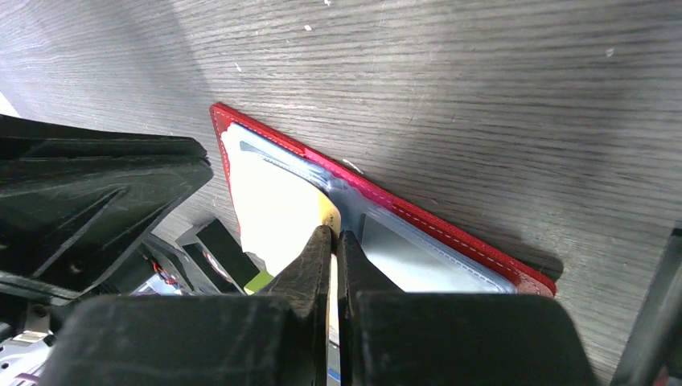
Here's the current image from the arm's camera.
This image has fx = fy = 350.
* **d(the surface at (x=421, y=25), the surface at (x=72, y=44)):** 257 mm.
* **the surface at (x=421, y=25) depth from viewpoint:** 88 mm.
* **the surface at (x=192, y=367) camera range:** 30 mm.
